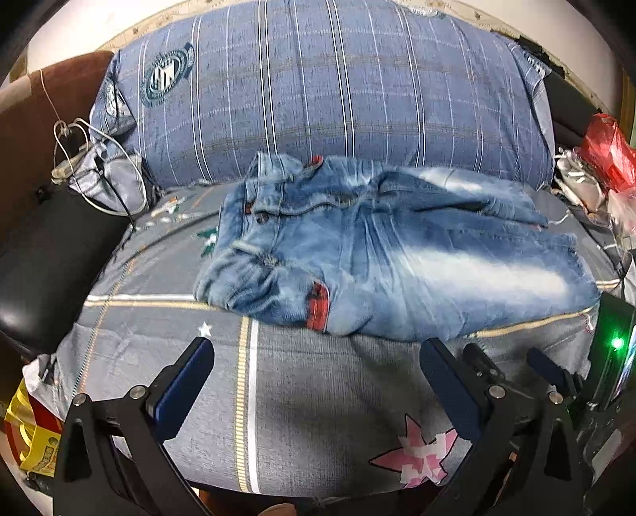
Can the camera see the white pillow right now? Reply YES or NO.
NO
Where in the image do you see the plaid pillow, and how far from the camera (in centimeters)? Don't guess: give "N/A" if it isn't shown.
(326,91), 38.0 centimetres
